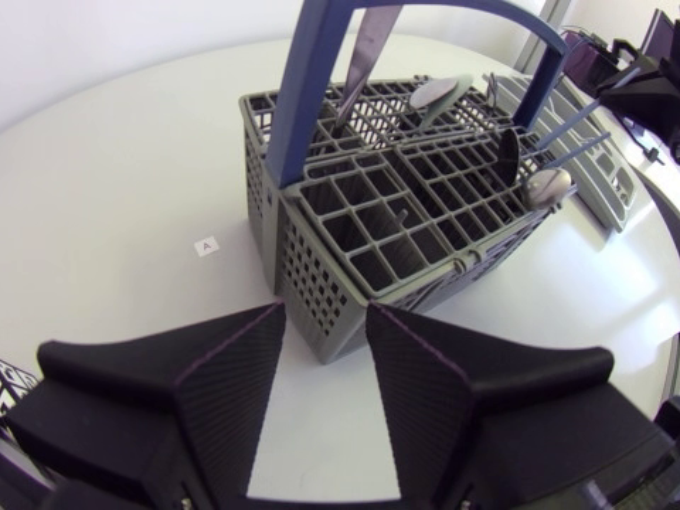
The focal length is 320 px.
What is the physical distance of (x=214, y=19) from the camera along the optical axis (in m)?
0.402

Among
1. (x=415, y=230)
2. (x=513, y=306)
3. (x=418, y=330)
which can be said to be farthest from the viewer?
(x=513, y=306)

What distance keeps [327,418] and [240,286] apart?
0.116 metres

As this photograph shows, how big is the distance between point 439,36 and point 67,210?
98.8 centimetres

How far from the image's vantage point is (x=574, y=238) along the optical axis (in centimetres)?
35.8

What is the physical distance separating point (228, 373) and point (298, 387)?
0.158 meters

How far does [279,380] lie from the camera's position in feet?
0.675

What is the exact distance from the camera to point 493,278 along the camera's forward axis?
0.952 feet

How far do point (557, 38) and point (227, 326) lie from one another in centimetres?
24.1

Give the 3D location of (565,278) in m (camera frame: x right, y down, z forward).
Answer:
(0.269, 0.033, 0.314)

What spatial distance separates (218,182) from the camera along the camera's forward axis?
0.285m

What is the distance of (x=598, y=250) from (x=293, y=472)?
47.2 centimetres

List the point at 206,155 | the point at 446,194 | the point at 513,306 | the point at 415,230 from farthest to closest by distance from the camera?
the point at 206,155
the point at 513,306
the point at 446,194
the point at 415,230

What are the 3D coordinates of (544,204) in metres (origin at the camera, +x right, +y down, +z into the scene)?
(0.127, -0.029, 0.168)

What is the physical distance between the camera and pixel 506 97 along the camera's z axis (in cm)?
44.6

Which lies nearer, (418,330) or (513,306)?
(418,330)

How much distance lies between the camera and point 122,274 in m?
0.216

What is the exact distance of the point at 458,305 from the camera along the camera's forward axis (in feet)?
0.874

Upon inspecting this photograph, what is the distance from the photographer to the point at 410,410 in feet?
0.224

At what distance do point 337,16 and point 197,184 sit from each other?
240mm

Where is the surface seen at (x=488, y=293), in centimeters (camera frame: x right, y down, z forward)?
(13.9, 3.8, 27.9)

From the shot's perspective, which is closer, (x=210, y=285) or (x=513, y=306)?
(x=210, y=285)
